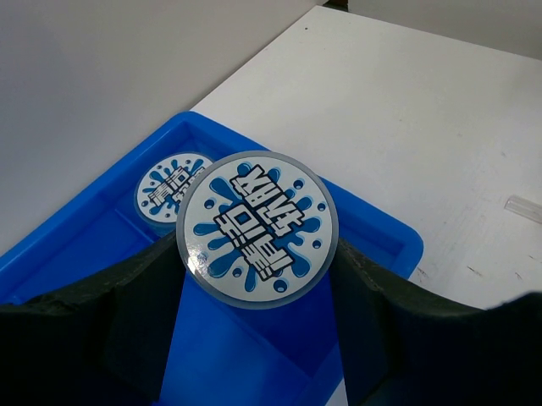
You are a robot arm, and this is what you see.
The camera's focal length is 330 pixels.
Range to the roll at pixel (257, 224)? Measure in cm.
Approx. 12.9cm
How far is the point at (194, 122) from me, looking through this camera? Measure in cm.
Approx. 24.9cm
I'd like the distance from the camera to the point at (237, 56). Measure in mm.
Approx. 413mm
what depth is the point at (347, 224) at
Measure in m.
Approx. 0.199m
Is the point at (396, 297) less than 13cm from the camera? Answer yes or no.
Yes
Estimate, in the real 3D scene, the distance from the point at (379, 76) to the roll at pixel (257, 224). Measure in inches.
Approx. 12.4in
